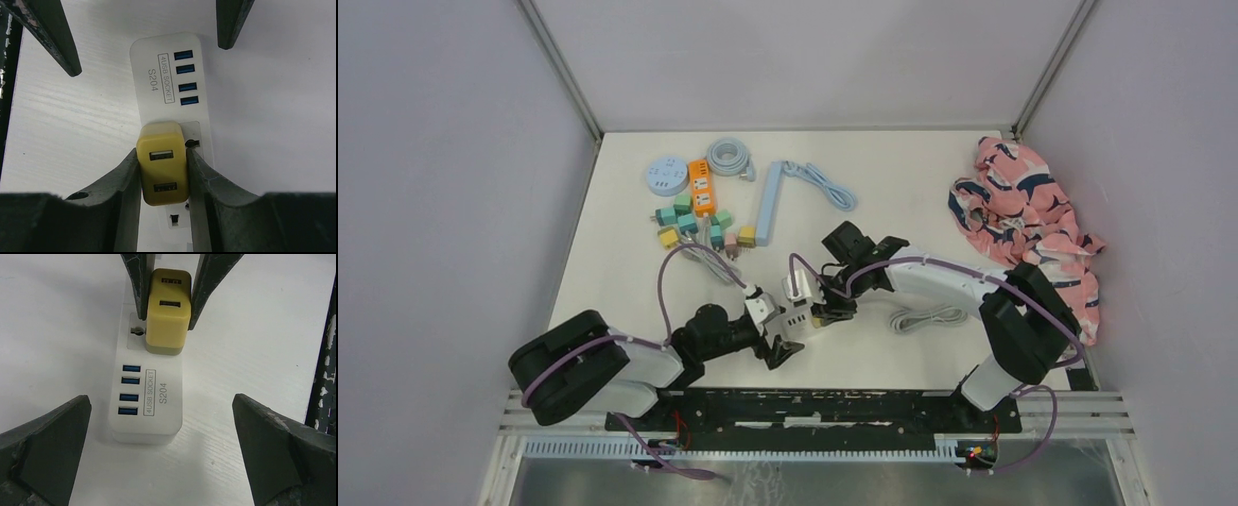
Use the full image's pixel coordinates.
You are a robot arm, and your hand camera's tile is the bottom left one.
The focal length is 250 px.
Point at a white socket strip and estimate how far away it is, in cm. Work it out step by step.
Pixel: (147, 403)
Opposite edges: (115, 358), (182, 366)
Apparent span = √((182 − 115)² + (366 − 358)²) = 67 px
True span ≈ 4.7 cm
Depth = focal length × true span / apparent span = 250 × 4.7 / 67 = 17.5 cm
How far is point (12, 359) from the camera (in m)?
0.203
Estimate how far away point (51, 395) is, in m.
0.192
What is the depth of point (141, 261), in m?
0.125
